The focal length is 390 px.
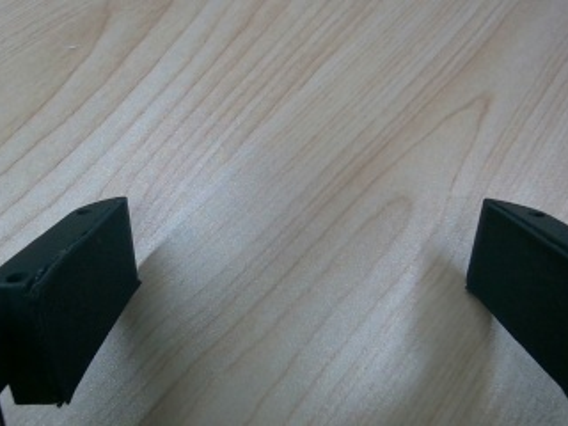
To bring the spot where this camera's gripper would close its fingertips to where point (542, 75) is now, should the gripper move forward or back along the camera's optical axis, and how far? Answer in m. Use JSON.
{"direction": "forward", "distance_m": 0.022}

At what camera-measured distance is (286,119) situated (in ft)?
0.406

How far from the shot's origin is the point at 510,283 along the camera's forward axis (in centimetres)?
7.7

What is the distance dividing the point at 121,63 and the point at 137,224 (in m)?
0.062

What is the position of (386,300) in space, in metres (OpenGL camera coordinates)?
(0.026, -0.023, -0.101)

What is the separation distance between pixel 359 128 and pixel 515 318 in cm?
7.0

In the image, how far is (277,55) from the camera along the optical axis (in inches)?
5.31

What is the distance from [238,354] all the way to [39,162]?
83 millimetres

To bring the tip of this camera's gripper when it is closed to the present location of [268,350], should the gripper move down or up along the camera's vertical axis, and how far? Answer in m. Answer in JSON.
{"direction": "down", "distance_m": 0.026}

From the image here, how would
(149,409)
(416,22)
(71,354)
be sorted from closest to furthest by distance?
(71,354) → (149,409) → (416,22)

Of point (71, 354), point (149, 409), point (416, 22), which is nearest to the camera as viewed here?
point (71, 354)

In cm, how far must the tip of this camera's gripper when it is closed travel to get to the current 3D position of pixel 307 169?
2.1

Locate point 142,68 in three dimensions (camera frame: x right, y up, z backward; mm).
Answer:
(-49, 50, -130)

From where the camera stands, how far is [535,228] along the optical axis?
7.2cm

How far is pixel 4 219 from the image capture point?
0.348 ft

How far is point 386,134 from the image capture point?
123 mm

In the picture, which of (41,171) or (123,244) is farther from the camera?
(41,171)

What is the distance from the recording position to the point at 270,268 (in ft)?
0.338

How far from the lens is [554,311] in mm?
67

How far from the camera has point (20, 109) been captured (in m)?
0.122

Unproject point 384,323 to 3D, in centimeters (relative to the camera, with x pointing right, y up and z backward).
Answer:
(2.5, -2.8, -9.8)

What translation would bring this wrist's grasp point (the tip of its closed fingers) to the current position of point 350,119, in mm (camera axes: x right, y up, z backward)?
(16, 37, -11)

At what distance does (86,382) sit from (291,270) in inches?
2.24

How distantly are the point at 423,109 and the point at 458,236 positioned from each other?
45mm

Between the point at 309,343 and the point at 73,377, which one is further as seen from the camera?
the point at 309,343

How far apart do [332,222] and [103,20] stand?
113 millimetres

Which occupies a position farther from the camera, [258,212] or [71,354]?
[258,212]
